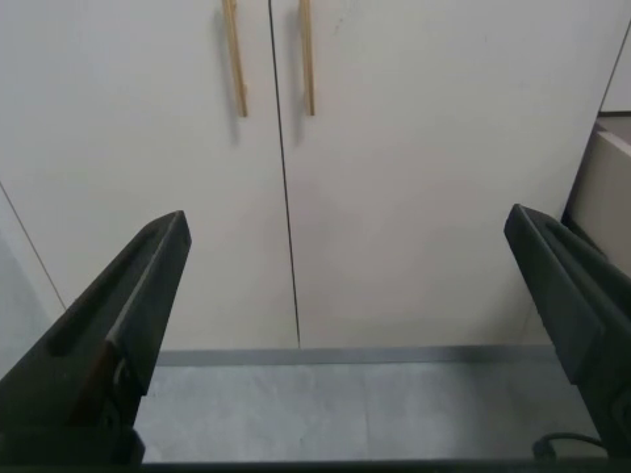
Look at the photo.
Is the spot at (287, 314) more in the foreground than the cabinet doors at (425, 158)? No
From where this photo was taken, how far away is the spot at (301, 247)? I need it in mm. Approximately 617 mm
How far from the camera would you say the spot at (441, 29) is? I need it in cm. Approximately 45.2 cm
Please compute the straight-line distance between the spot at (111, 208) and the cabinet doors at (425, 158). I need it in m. Approximately 0.417 m
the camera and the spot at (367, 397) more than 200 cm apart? No
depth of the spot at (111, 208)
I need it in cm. Approximately 57.9 cm
